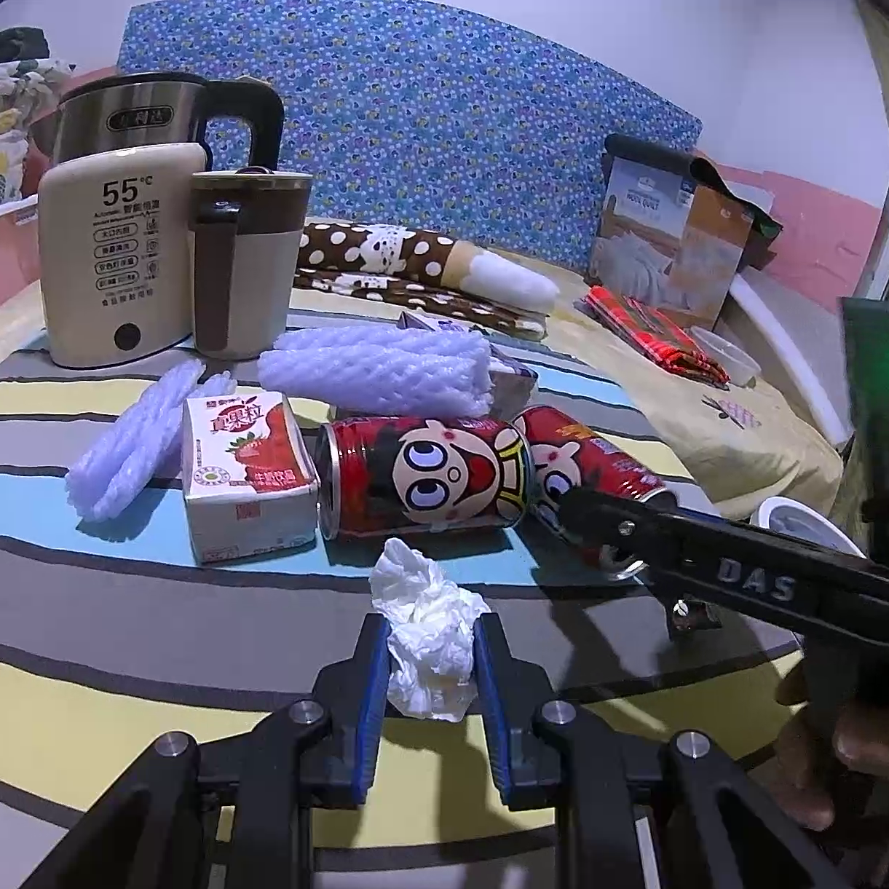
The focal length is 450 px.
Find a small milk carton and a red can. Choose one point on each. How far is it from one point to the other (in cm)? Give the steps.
Small milk carton: pixel (251, 481), depth ≈ 15.6 cm
Red can: pixel (393, 475), depth ≈ 16.3 cm
Offset across the image ≈ 5.3 cm
Depth offset = 16.3 - 15.6 = 0.7 cm
Distance = sqrt(offset across the image^2 + depth offset^2) = sqrt(5.3^2 + 0.7^2) = 5.3 cm
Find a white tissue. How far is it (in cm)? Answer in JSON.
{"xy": [429, 612], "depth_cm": 12.2}
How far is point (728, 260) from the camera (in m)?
0.98
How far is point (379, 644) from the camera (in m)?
0.10
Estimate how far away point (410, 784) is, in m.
0.12
